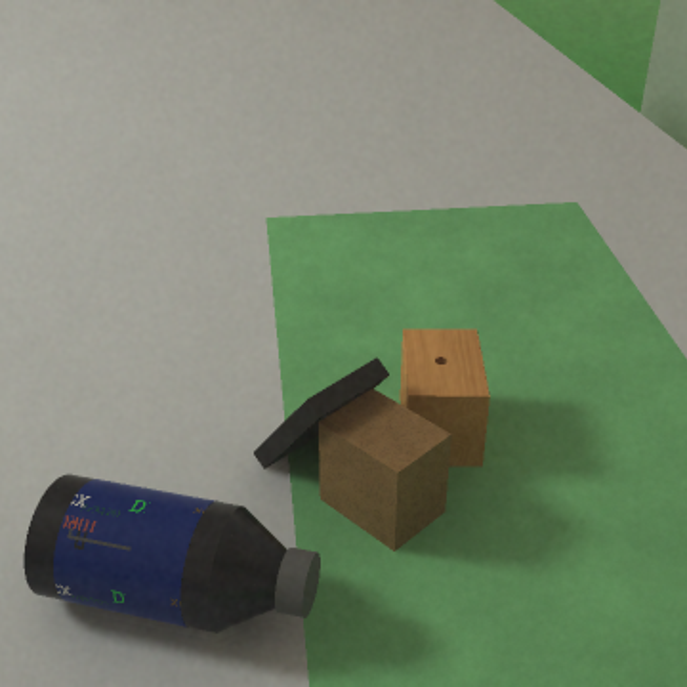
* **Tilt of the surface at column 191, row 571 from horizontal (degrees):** 49°
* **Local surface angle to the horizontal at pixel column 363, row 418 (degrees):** 0°
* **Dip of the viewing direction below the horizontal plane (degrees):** 34°
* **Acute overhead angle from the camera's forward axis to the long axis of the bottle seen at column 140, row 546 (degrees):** 75°
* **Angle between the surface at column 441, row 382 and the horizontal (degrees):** 0°
